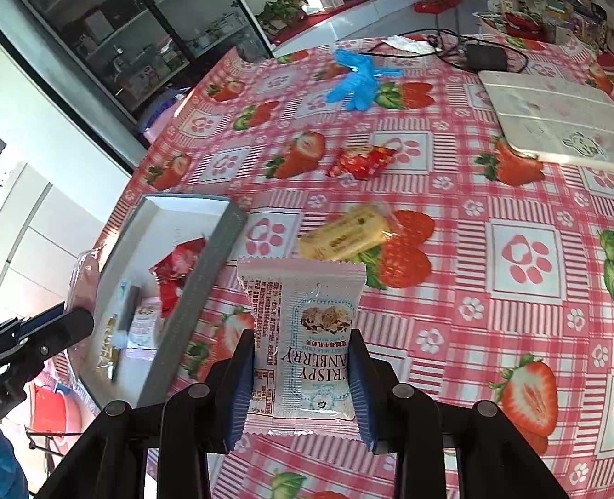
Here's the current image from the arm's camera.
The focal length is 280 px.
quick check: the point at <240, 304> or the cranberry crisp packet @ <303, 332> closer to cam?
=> The cranberry crisp packet @ <303, 332>
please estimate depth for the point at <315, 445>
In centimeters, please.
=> 17.3 centimeters
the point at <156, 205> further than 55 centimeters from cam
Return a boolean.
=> False
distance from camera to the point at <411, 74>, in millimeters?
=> 352 millimeters
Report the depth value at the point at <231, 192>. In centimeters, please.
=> 35.1 centimeters
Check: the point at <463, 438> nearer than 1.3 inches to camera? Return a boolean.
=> False
